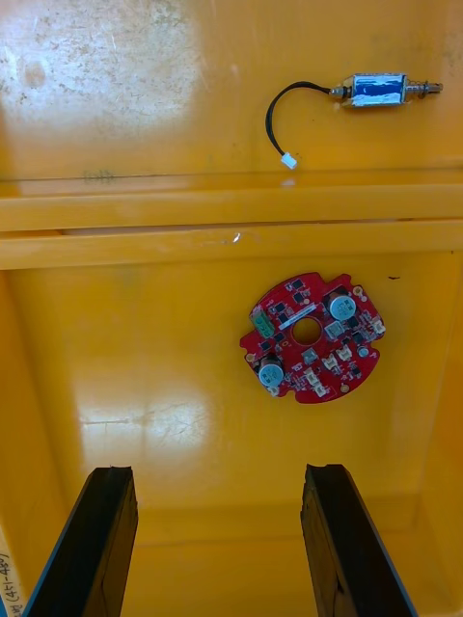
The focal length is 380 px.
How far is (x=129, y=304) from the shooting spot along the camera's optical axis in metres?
0.253

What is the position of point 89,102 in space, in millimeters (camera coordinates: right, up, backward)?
(-75, 111, -212)

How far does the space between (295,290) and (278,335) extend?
0.107ft

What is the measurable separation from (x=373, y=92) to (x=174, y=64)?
109 mm

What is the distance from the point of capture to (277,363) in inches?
9.84

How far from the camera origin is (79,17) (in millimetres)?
198

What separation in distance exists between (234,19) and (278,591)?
40.0 centimetres

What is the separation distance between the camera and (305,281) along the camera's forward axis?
0.246 m

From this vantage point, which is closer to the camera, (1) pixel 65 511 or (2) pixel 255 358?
(2) pixel 255 358

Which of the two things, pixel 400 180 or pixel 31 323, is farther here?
pixel 31 323

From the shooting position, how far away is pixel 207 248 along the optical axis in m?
0.177

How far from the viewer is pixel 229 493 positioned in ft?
1.026

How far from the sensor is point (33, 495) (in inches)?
10.69

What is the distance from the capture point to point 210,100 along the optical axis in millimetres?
213

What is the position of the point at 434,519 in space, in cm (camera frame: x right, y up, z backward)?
(17.1, -17.8, -30.3)

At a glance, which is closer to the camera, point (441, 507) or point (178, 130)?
point (178, 130)

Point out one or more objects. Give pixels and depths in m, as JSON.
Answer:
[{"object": "spare board", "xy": [313, 337], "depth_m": 0.260}]

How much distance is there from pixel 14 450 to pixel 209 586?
193 mm
